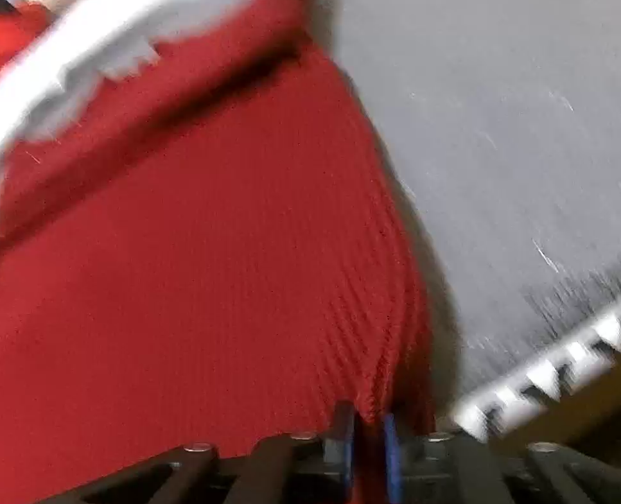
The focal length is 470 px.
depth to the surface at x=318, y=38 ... 43 centimeters
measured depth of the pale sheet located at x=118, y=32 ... 77 centimeters
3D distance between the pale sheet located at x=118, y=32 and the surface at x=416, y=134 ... 73 centimeters
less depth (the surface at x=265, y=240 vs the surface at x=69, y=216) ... The surface at x=265, y=240
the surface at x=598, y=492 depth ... 7 centimeters
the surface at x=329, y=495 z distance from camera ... 9 centimeters
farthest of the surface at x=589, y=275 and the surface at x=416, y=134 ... The surface at x=416, y=134
